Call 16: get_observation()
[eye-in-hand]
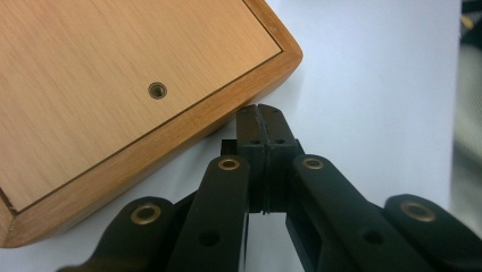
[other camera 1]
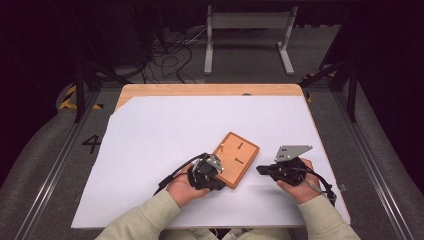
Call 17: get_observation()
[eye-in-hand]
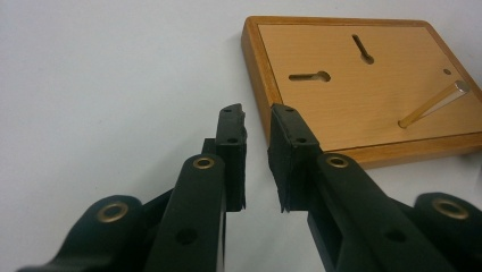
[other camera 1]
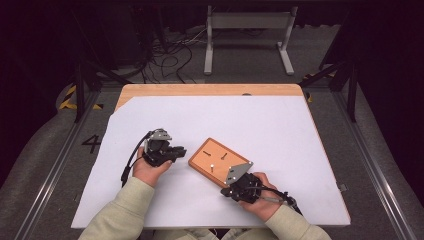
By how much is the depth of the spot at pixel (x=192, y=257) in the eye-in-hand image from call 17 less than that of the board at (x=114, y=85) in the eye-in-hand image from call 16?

39 millimeters

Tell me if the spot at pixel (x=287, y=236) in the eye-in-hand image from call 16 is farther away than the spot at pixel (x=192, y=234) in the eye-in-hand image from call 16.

Yes

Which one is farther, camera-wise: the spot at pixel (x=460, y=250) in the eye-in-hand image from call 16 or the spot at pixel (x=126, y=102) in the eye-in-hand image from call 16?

The spot at pixel (x=126, y=102) in the eye-in-hand image from call 16

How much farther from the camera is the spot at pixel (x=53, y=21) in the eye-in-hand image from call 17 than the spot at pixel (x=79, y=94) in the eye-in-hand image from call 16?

89 millimeters

